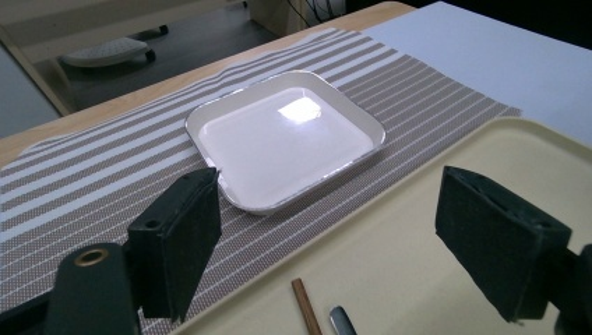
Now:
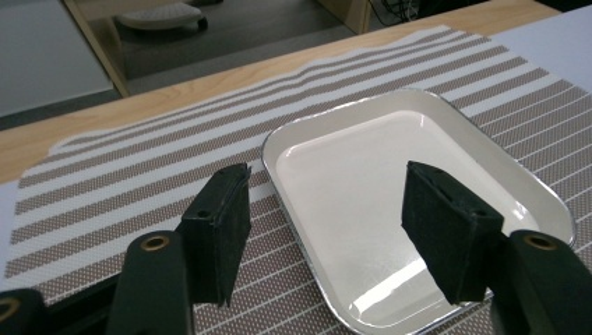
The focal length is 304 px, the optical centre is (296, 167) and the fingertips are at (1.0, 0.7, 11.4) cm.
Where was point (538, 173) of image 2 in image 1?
[377, 115]
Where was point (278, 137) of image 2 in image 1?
[197, 115]
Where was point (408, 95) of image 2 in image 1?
[291, 76]
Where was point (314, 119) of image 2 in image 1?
[223, 100]
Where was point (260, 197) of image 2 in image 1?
[184, 157]
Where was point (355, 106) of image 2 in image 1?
[253, 88]
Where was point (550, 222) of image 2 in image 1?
[376, 137]
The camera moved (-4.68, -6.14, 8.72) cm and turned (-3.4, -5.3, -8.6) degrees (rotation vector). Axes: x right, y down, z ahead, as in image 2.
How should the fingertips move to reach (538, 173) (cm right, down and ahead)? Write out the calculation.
Match in image 1: (377, 115)
Lens distortion: small
With the camera's turn undone = (377, 115) rotated by (3.4, 5.3, 8.6) degrees = (418, 110)
Disparity in x = 418 − 538 = -120 px
Pixels from centre = 418 − 296 = 122 px
Depth = (focal length × move right − pixels from centre × move ahead) ÷ disparity = (304 × (-4.68) − 122 × 8.72) ÷ (-120) = (-1422.72 − 1063.84) ÷ (-120) = -2486.56 ÷ (-120) = 20.7 cm
Right of the camera = (x − centre x) × depth ÷ focal length = (538 − 296) × 20.7 ÷ 304 = 16.5 cm
Down from the camera = (y − centre y) × depth ÷ focal length = (173 − 167) × 20.7 ÷ 304 = 0.4 cm
Offset = (right, down, depth) − fingertips = (16.5, 0.4, 20.7) − (1.0, 0.7, 11.4) = (15.5, -0.3, 9.3) cm
Is that point where the fingertips would close? no
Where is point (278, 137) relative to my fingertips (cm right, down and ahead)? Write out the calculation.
Match in image 1: (197, 115)
Lens distortion: small
With the camera's turn undone = (197, 115) rotated by (3.4, 5.3, 8.6) degrees = (236, 86)
Disparity in y = 86 − 137 = -51 px
Pixels from centre = 86 − 167 = -81 px
Depth = (focal length × move down − pixels from centre × move ahead) ÷ disparity = (304 × (-6.14) − (-81) × 8.72) ÷ (-51) = (-1866.56 − (-706.32)) ÷ (-51) = -1160.24 ÷ (-51) = 22.7 cm
Right of the camera = (x − centre x) × depth ÷ focal length = (278 − 296) × 22.7 ÷ 304 = -1.3 cm
Down from the camera = (y − centre y) × depth ÷ focal length = (137 − 167) × 22.7 ÷ 304 = -2.2 cm
Offset = (right, down, depth) − fingertips = (-1.3, -2.2, 22.7) − (1.0, 0.7, 11.4) = (-2.3, -2.9, 11.3) cm
Is that point where the fingertips would close? no
